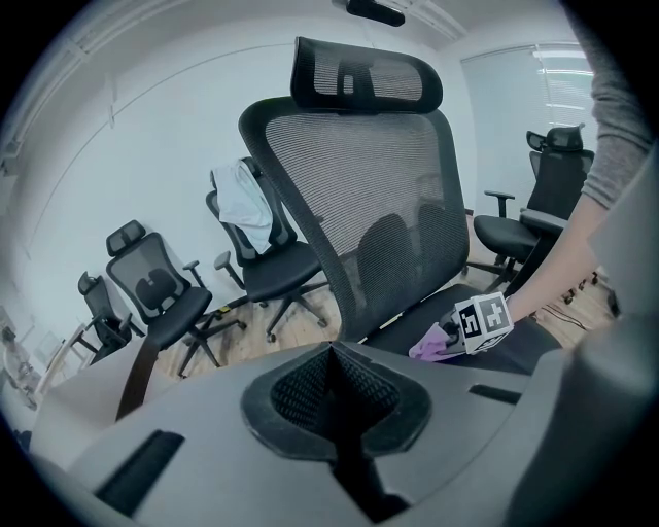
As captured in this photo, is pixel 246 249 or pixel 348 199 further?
pixel 246 249

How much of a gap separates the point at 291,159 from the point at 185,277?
4.543ft

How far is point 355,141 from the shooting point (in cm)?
24.8

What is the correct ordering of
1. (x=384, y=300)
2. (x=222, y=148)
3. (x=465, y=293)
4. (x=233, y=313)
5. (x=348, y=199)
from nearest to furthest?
1. (x=348, y=199)
2. (x=384, y=300)
3. (x=465, y=293)
4. (x=222, y=148)
5. (x=233, y=313)

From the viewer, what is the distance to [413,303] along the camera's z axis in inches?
14.75

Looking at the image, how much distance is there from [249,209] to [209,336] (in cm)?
99.1

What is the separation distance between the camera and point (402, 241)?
12.08 inches

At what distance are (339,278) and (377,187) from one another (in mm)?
186

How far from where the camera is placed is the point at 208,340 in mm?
1075

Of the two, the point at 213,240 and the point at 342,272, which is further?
the point at 213,240

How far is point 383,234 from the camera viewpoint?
291mm

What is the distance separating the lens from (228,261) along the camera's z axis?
683 mm

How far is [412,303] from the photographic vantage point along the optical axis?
0.371 m

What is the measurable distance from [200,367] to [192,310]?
20.49 inches

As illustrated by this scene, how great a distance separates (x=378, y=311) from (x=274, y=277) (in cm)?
64.4

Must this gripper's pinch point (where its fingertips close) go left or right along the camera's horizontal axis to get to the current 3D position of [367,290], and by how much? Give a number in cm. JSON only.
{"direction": "right", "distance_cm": 6.5}

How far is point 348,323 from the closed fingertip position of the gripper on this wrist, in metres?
0.194

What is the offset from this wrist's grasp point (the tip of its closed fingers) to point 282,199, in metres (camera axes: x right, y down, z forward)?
(-0.081, -0.155, 0.113)

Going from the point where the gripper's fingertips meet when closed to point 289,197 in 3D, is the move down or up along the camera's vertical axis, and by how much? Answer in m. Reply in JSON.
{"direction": "up", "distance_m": 0.160}

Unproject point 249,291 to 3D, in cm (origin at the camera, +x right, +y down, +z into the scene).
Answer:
(-41.2, 13.6, 74.2)

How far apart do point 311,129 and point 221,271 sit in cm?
134.3

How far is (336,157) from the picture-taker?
24.3 cm

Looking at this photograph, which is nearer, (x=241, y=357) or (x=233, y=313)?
(x=241, y=357)

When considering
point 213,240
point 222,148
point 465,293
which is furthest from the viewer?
point 213,240

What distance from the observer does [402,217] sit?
29.7cm

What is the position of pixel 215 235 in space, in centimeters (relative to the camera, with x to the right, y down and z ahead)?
(-89.0, -23.6, 104.5)

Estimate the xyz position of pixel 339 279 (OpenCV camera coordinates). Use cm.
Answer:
(1.6, 2.5, 26.9)
